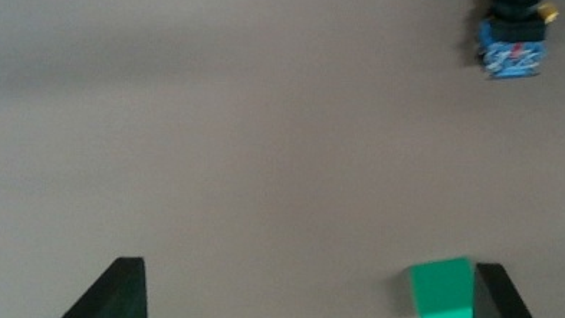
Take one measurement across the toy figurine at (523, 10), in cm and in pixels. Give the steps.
True size ≈ 4.2 cm
Edges: (490, 8), (557, 14)
Apparent size = √((557 - 490)² + (14 - 8)²) = 67 px
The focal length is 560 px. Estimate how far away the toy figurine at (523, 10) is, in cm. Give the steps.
Distance from the camera = focal length × true size / apparent size = 560 × 4.2 / 67 = 35.1 cm
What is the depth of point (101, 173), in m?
0.395
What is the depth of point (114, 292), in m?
0.130
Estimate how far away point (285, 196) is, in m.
0.418
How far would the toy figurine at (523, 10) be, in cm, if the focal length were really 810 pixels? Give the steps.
Distance from the camera = focal length × true size / apparent size = 810 × 4.2 / 67 = 50.8 cm
